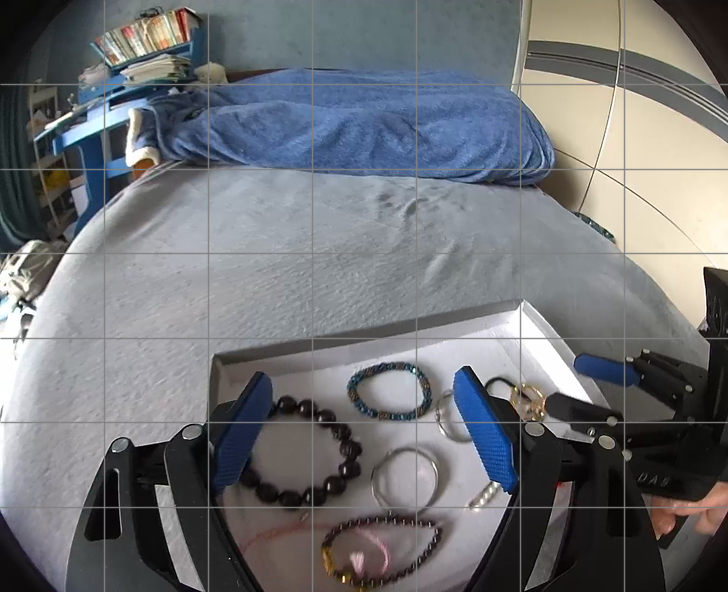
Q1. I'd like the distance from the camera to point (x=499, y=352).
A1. The camera is 0.244 metres from point (x=499, y=352).

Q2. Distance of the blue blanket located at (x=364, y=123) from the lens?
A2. That's 0.664 metres.

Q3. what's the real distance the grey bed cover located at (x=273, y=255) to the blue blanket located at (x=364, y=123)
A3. Around 0.556 metres, point to point.

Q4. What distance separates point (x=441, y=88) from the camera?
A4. Looks like 0.768 metres.

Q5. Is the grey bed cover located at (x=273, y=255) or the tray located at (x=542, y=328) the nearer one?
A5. Pretty sure it's the tray.

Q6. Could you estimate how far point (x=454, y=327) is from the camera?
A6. Depth: 0.242 metres.

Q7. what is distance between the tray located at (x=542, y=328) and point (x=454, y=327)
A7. About 0.095 metres, straight-line.

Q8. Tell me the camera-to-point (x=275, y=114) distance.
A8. Looks like 0.640 metres.

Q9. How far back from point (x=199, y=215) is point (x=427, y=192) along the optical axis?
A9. 0.195 metres farther.

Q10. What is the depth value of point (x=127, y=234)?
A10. I'd estimate 0.327 metres.

